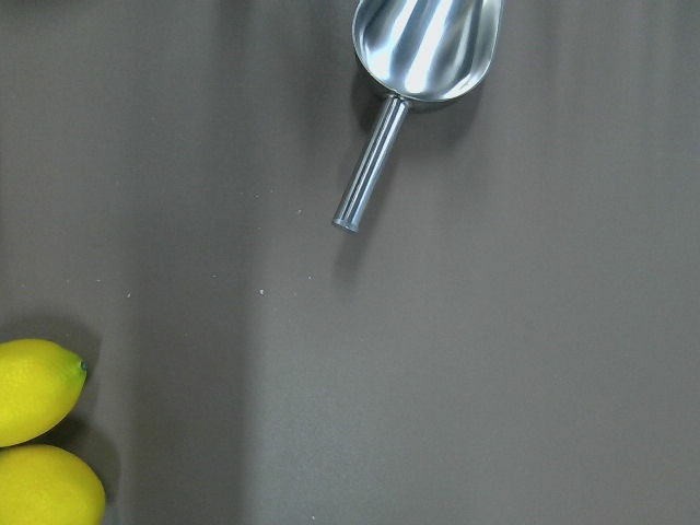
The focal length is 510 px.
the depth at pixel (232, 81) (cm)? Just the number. 37.7
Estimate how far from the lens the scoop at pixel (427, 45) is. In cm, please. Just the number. 36.0
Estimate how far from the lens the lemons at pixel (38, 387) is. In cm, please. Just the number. 32.5
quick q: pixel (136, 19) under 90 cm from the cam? yes
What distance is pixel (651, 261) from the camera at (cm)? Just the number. 39.3
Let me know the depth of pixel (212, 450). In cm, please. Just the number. 38.3
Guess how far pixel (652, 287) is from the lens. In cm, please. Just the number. 39.4
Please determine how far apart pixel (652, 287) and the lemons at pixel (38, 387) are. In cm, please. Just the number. 44.6
